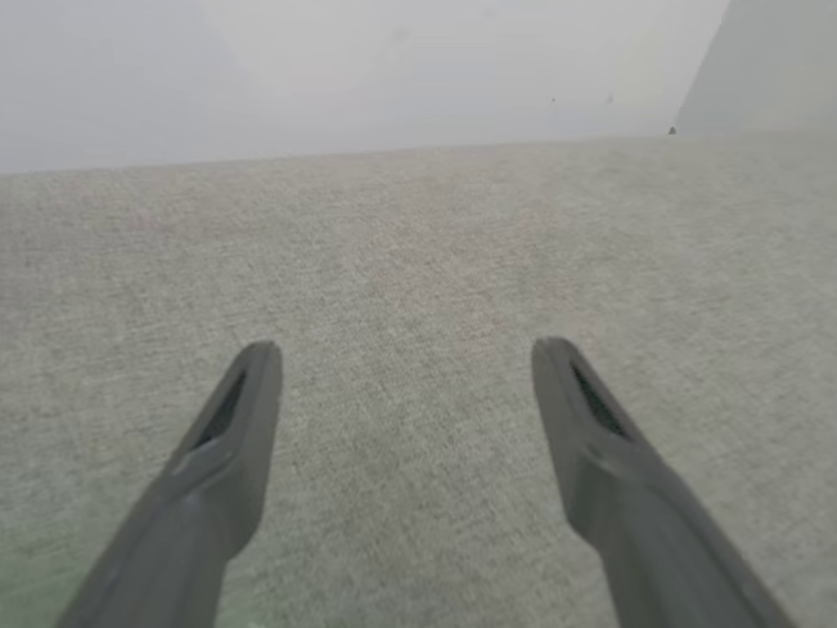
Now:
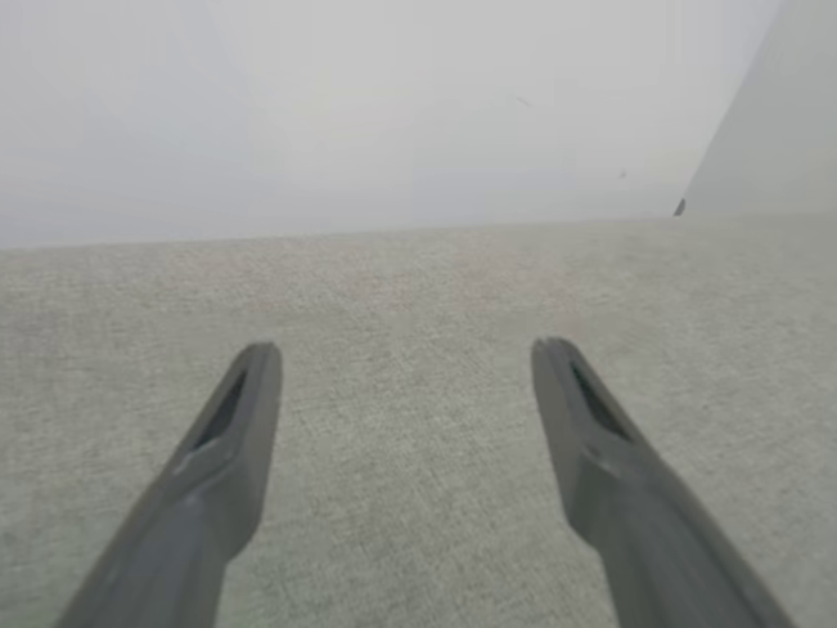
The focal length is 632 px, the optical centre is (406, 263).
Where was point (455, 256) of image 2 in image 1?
[420, 170]
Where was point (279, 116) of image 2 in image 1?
[235, 40]
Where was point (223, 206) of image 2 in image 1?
[181, 142]
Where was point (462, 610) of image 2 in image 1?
[410, 532]
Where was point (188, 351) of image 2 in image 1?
[110, 268]
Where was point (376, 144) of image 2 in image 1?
[343, 71]
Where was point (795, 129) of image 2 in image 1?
[789, 55]
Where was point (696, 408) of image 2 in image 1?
[683, 315]
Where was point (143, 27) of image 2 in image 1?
out of view
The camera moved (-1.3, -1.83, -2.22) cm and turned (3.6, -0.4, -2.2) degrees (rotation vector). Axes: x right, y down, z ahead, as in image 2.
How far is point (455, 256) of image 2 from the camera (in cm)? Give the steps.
In image 1: (420, 170)
Lens distortion: small
Without the rotation = (420, 170) rotated by (-3.6, 0.4, 2.2) degrees = (427, 211)
Disparity in y = 211 - 256 = -45 px
Pixels from centre = 211 - 263 = -52 px
Depth = (focal length * move down - pixels from centre * move ahead) / disparity = (632 * (-1.83) - (-52) * (-2.22)) / (-45) = (-1156.56 - 115.44) / (-45) = -1272 / (-45) = 28.3 cm
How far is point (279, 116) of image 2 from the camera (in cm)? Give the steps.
In image 1: (235, 40)
Lens distortion: small
Without the rotation = (235, 40) rotated by (-3.6, 0.4, 2.2) degrees = (251, 78)
Disparity in y = 78 - 116 = -38 px
Pixels from centre = 78 - 263 = -185 px
Depth = (focal length * move down - pixels from centre * move ahead) / disparity = (632 * (-1.83) - (-185) * (-2.22)) / (-38) = (-1156.56 - 410.7) / (-38) = -1567.26 / (-38) = 41.2 cm
